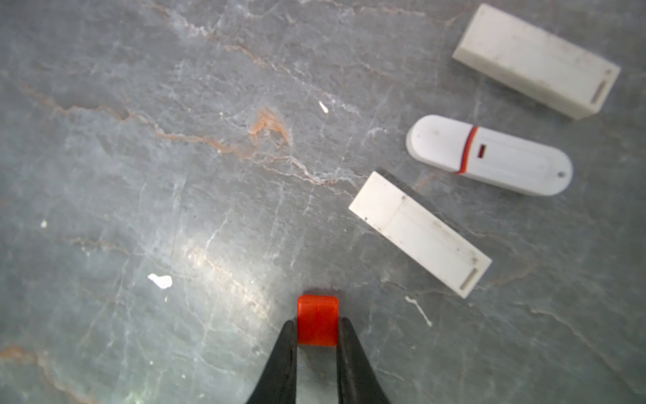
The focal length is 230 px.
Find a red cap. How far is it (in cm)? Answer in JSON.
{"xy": [317, 318], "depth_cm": 9.2}
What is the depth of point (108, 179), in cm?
10.7
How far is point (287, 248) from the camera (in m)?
0.10
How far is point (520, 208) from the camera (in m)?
0.09
